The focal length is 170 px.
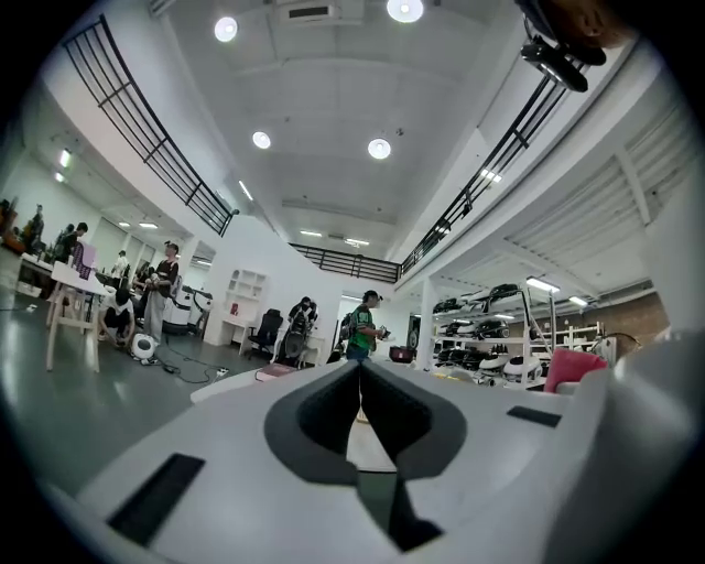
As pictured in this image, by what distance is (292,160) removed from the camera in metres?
3.98

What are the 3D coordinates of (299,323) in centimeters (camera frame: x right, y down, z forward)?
(-112.4, 84.8, 311.6)

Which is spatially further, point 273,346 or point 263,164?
point 263,164

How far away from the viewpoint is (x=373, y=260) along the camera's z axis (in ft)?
19.23

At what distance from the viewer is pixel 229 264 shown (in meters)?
3.79

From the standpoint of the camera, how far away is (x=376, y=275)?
18.829 feet

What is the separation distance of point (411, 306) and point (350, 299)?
215.0 centimetres

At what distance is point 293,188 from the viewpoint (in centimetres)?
503.9

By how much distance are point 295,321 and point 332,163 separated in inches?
165.42

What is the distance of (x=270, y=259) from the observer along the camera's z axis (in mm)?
4047

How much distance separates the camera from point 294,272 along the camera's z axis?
4063 mm

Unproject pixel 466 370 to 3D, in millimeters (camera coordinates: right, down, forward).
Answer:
(1406, 1154, 1734)

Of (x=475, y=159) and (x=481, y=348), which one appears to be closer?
(x=481, y=348)

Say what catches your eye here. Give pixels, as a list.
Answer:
- table (231, 384)

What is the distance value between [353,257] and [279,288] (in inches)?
112.43

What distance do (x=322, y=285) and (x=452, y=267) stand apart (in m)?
2.94

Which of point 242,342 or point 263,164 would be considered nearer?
point 242,342

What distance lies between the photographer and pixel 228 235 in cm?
408.5
